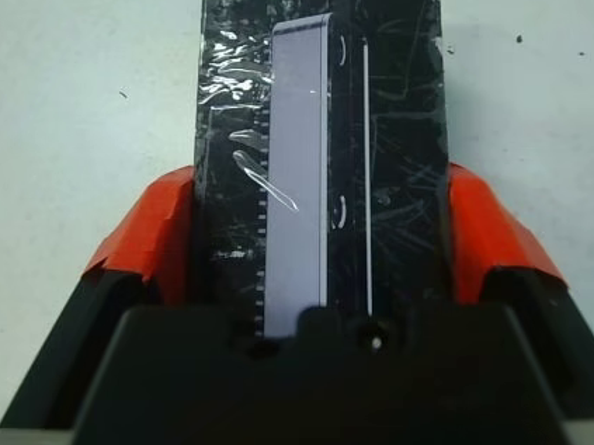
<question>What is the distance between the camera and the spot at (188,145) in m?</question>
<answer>0.159</answer>
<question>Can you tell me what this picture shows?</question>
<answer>A gripper with orange-red fingertips is positioned around a shiny, dark rectangular item with a pale grey strip down it, over a whitish surface with a few dark specks.</answer>
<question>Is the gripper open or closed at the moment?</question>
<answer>The gripper is open wide, with a finger on each side of the item between them.</answer>
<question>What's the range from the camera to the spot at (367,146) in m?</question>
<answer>0.103</answer>
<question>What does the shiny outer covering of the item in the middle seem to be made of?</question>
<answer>Clear plastic wrap or film</answer>
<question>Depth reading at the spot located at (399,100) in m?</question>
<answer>0.105</answer>
